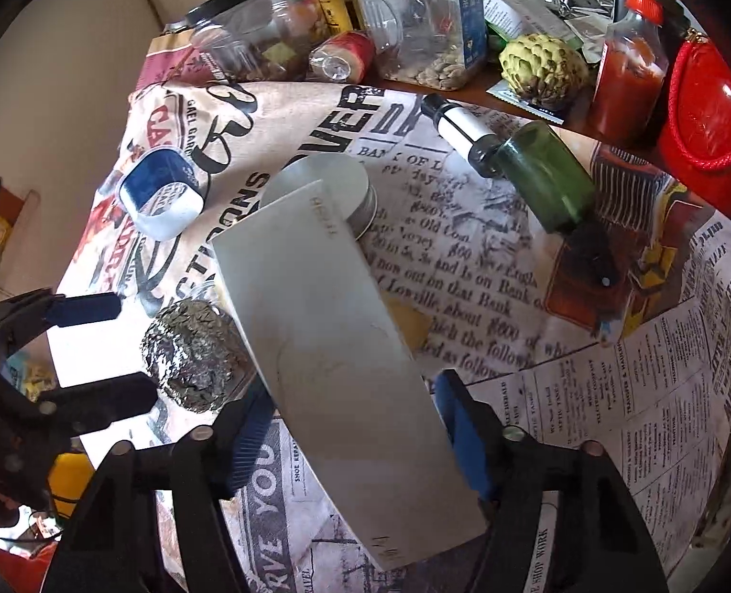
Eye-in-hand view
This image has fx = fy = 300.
Is pixel (319,212) located more distant from the camera compared to pixel (203,246)? Format: JSON
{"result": false}
Camera distance of the long white cardboard box located at (334,368), in inches? Format: JSON
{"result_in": 3.4}
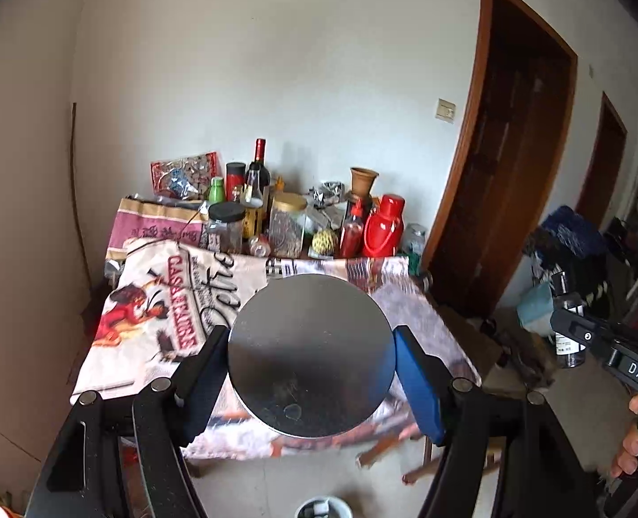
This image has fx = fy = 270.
Is the round silver metal tin located at (309,356) located more distant from the camera compared to the dark wine bottle located at (264,171)? Format: JSON
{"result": false}
Camera distance of pixel (246,433), in inches? Format: JSON
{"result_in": 14.0}
